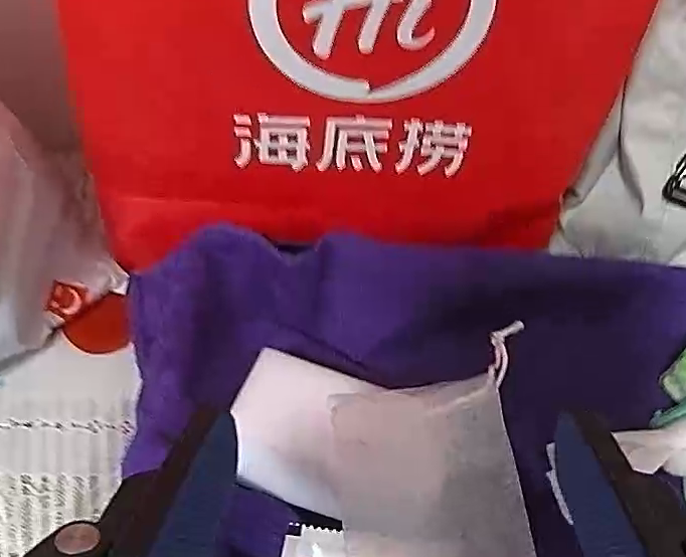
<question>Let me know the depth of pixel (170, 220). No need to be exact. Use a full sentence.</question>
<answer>The depth of pixel (170, 220) is 28 cm.</answer>
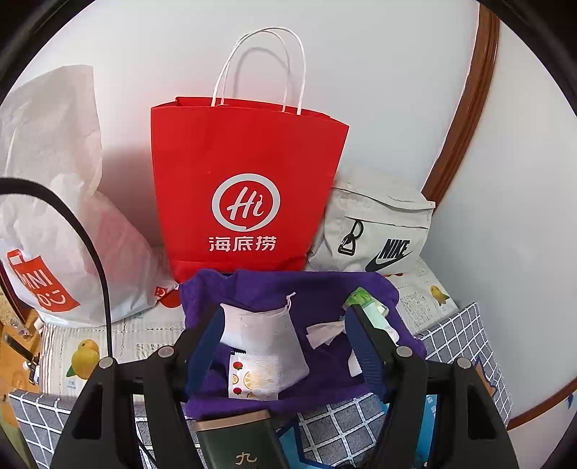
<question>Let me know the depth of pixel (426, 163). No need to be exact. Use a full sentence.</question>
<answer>The depth of pixel (426, 163) is 53 cm.</answer>
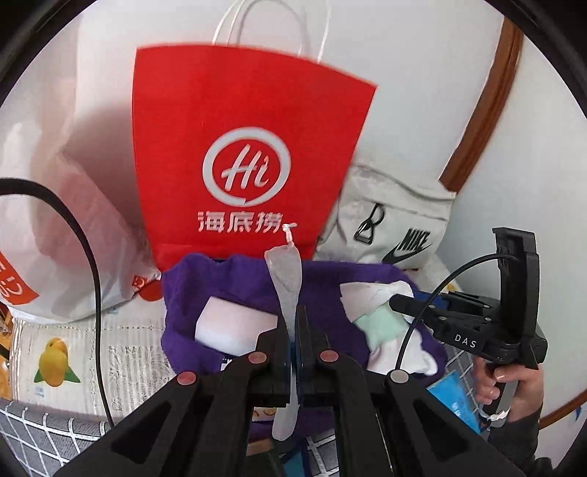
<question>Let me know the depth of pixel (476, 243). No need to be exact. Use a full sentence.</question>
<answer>The depth of pixel (476, 243) is 50 cm.</answer>
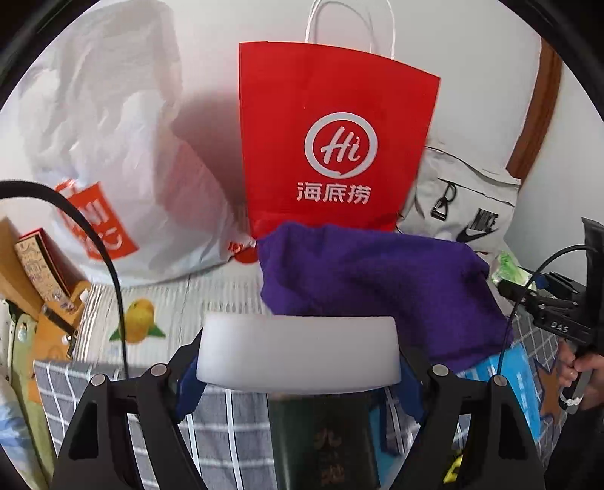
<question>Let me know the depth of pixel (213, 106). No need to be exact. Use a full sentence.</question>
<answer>The depth of pixel (213, 106) is 27 cm.</answer>
